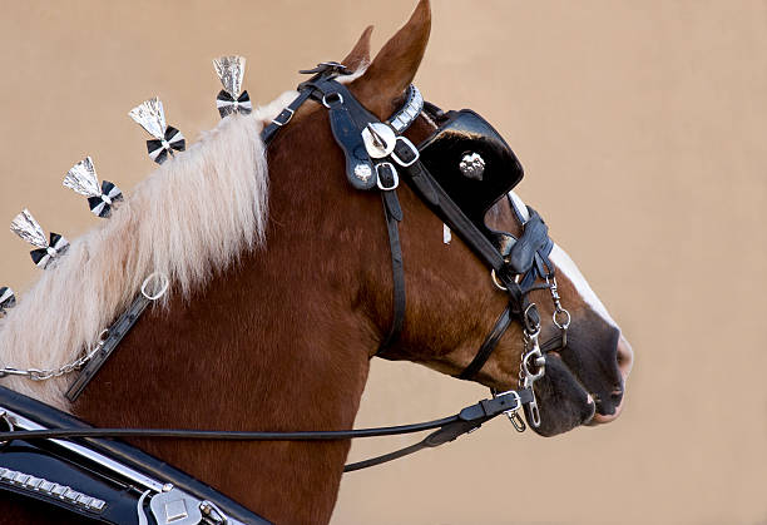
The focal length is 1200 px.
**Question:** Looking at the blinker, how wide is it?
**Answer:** Maybe 0.13 m.

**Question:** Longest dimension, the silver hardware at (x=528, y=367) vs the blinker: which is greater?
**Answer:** my pick is the blinker

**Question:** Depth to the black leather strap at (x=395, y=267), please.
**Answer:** 1.84 m from the camera.

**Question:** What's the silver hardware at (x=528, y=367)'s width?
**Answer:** Approximately 0.04 m.

